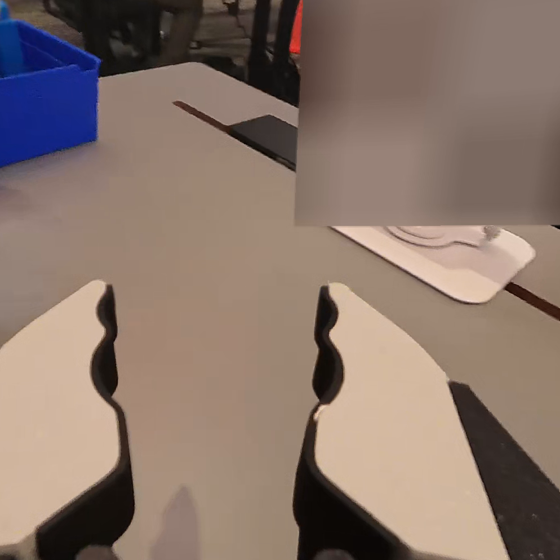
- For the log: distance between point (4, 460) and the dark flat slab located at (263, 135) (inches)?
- Looks like 27.2 inches.
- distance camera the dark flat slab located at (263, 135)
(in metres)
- I'd estimate 0.711 metres.
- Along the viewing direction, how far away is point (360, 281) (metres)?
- 0.476 metres or so.
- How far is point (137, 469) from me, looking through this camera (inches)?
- 10.9 inches, roughly.
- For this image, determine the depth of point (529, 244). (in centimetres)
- 57.4 centimetres from the camera.
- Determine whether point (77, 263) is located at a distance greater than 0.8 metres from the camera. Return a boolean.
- false
